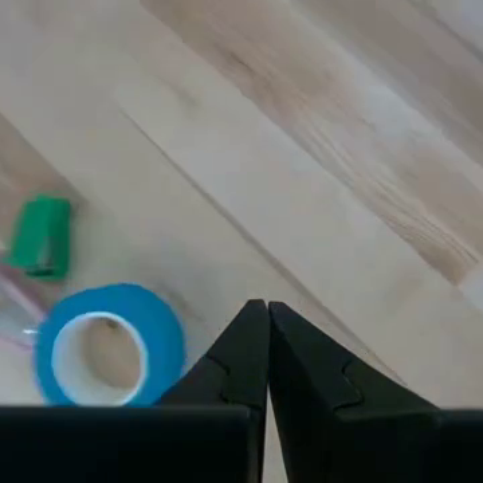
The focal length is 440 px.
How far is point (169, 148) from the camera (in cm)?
20.0
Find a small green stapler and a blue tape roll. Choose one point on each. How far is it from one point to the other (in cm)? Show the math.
Small green stapler: pixel (43, 235), depth ~ 19.1 cm
Blue tape roll: pixel (109, 344), depth ~ 20.7 cm
Difference across the image ~ 5.7 cm
Depth difference = 20.7 - 19.1 = 1.6 cm
Distance = sqrt(difference across the image**2 + depth difference**2) = sqrt(5.7**2 + 1.6**2) = 5.9 cm
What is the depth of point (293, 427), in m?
0.077
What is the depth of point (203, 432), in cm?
3.5
